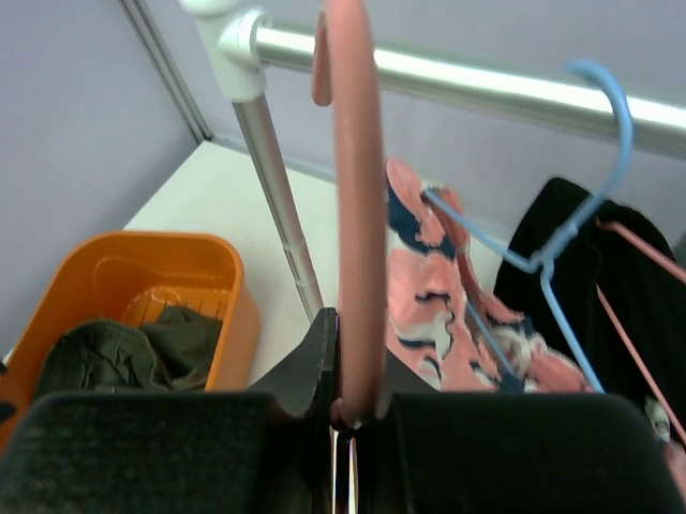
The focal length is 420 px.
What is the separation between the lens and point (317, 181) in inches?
33.07

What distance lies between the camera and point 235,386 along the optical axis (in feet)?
1.845

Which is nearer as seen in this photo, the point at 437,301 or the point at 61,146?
the point at 437,301

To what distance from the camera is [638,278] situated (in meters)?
0.302

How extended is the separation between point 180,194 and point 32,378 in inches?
16.97

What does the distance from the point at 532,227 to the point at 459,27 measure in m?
0.268

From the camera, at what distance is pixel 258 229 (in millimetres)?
787

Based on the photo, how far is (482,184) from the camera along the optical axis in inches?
26.58

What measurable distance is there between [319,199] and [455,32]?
1.311 ft

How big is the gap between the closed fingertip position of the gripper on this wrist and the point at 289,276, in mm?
583

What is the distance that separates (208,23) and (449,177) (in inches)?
22.09

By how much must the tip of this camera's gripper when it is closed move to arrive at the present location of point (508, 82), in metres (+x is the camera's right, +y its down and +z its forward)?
(0.062, -0.086, 0.007)

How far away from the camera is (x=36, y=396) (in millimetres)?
546

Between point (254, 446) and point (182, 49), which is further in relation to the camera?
point (182, 49)

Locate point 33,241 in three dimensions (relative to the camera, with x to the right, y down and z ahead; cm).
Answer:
(-54.2, -3.5, 71.7)

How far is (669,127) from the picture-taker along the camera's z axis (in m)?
0.139

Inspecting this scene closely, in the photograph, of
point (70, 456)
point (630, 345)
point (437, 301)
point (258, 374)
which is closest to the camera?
point (70, 456)

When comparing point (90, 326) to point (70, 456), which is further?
point (90, 326)

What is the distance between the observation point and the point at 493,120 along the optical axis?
566 mm

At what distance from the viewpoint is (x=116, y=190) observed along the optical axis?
2.714ft

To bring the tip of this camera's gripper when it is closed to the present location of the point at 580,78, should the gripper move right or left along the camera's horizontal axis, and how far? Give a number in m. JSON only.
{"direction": "right", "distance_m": 0.085}

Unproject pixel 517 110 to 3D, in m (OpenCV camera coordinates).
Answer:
(0.065, -0.058, 0.160)

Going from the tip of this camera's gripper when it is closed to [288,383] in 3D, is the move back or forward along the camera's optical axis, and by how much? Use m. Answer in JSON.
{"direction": "back", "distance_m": 0.068}

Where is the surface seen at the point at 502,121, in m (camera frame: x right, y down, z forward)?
(0.208, -0.189, 0.561)

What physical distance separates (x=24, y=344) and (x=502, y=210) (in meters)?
0.722

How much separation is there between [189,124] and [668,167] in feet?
2.850

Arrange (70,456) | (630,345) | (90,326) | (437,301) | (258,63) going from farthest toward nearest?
1. (90,326)
2. (437,301)
3. (630,345)
4. (258,63)
5. (70,456)
